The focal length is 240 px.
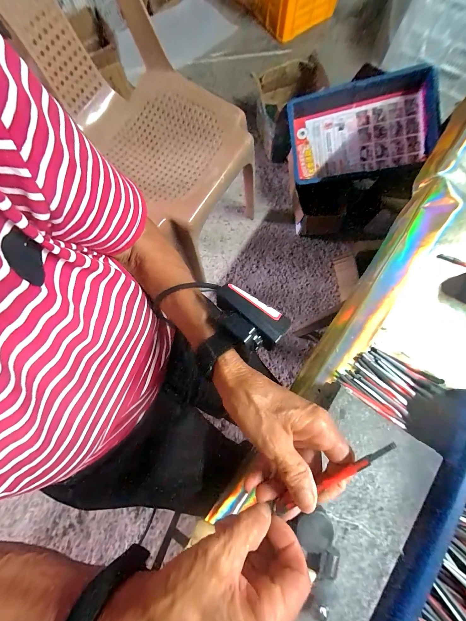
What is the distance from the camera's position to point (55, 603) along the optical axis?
173 mm

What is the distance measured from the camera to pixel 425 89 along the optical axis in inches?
29.46

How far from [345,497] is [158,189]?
2.136ft

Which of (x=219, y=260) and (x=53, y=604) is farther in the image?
(x=219, y=260)

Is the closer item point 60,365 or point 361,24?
point 60,365

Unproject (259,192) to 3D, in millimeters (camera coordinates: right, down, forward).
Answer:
(105, -471, 974)

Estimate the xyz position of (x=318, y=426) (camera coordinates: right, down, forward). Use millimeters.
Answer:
(62, 84, 176)

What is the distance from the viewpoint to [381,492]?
27.3cm

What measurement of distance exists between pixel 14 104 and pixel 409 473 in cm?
45.9

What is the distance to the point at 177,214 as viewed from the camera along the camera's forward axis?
1.808 ft

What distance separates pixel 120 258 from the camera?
261 millimetres

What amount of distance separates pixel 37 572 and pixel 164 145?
0.746m

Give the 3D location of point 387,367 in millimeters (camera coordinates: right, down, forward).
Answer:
(220, 80, 347)

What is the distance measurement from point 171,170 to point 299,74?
605 mm

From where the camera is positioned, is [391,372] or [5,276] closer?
[5,276]

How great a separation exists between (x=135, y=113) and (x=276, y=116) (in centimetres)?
48.6

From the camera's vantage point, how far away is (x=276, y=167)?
1.006 m

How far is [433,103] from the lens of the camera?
1022mm

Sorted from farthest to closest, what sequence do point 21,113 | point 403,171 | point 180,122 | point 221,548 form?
point 403,171 > point 180,122 > point 221,548 > point 21,113

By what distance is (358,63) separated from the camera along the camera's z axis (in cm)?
123.9

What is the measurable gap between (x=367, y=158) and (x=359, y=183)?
4.04 inches

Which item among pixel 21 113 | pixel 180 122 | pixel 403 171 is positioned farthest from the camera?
pixel 403 171

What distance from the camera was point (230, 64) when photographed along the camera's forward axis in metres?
1.003
